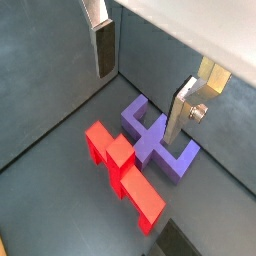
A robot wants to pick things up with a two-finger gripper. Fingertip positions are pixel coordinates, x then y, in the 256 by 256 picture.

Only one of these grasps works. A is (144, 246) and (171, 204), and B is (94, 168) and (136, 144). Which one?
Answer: B

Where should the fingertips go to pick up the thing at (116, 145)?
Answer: [[107, 187], [136, 146]]

